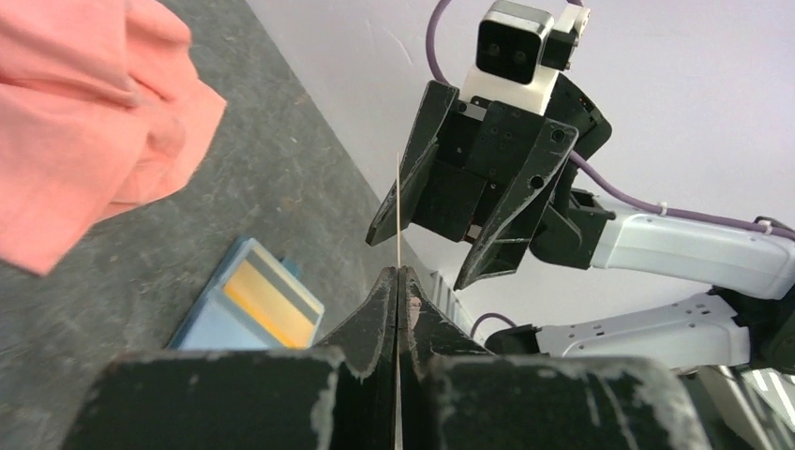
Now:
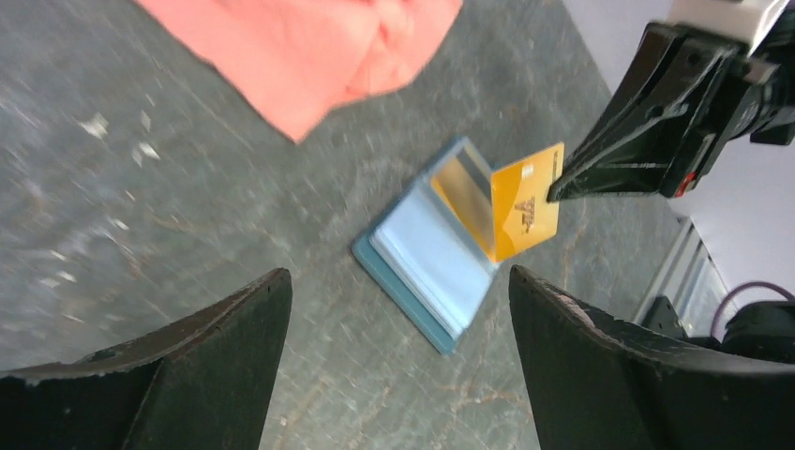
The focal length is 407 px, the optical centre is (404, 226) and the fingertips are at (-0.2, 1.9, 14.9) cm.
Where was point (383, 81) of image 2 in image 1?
[154, 188]
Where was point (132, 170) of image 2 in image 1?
out of view
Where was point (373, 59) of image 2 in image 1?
[140, 167]
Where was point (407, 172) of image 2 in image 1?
[195, 283]
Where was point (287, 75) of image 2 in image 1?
[20, 192]
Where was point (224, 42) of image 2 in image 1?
out of view
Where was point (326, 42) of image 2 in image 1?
[81, 153]
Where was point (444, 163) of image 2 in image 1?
[235, 266]
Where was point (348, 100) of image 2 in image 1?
[113, 215]
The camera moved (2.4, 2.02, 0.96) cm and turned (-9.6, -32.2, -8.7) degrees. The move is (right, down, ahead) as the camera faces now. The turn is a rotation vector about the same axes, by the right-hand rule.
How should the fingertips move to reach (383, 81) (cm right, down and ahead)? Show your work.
Match in image 1: (154, 188)
Lens distortion: small, but there's too little parallax to triangulate reliably
Depth by eye ≈ 31.3 cm
Right of the camera = (x − centre x) × depth ÷ focal length = (383 − 404) × 31.3 ÷ 407 = -1.6 cm
Down from the camera = (y − centre y) × depth ÷ focal length = (81 − 226) × 31.3 ÷ 407 = -11.2 cm
From the fingertips = (right, down, depth) − fingertips = (-1.6, -11.2, 31.3) − (-0.2, 1.9, 14.9) = (-1.4, -13.1, 16.4) cm
Between the fingers? no
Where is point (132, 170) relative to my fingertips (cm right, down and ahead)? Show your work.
Match in image 1: out of view, so can't triangulate
Depth by eye ≈ 20.6 cm
Right of the camera = (x − centre x) × depth ÷ focal length = (132 − 404) × 20.6 ÷ 407 = -13.8 cm
Down from the camera = (y − centre y) × depth ÷ focal length = (170 − 226) × 20.6 ÷ 407 = -2.8 cm
From the fingertips = (right, down, depth) − fingertips = (-13.8, -2.8, 20.6) − (-0.2, 1.9, 14.9) = (-13.6, -4.7, 5.7) cm
Between the fingers? no
